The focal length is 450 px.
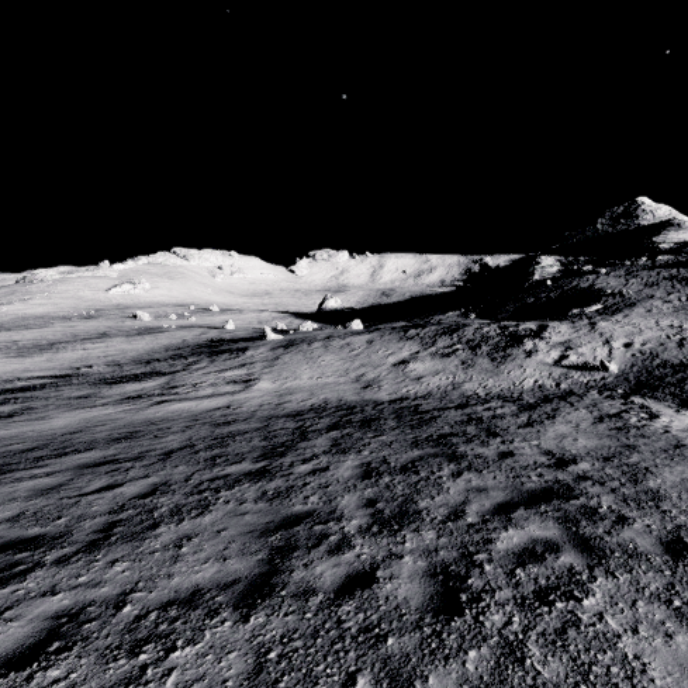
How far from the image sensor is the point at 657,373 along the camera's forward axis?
768 inches

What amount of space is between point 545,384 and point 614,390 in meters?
2.45

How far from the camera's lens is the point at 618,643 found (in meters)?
4.21

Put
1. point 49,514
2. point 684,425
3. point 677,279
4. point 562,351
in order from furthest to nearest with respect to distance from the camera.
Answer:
point 677,279, point 562,351, point 684,425, point 49,514

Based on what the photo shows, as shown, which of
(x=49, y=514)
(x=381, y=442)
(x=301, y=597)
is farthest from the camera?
(x=381, y=442)

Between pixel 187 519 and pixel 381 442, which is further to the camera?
pixel 381 442

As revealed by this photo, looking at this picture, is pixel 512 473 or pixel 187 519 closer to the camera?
pixel 187 519

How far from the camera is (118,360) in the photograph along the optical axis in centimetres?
3097

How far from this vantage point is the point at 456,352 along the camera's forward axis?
25.3 meters

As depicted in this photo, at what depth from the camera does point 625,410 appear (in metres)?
14.7

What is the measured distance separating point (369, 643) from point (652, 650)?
2486mm

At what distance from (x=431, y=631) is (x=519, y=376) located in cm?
1763

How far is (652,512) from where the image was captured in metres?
6.97

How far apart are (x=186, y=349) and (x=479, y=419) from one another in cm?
2788

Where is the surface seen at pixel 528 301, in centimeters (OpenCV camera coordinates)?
(1735, -393, 4351)

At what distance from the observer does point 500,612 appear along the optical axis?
4.64 metres

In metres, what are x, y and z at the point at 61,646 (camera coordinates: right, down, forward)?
(-2.73, 2.92, 4.22)

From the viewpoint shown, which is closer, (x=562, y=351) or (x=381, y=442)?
(x=381, y=442)

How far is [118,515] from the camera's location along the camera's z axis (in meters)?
7.30

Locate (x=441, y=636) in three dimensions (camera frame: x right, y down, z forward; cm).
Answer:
(90, 276, 431)

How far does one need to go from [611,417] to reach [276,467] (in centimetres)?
1031

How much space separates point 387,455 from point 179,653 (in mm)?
6556

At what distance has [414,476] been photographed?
28.7ft
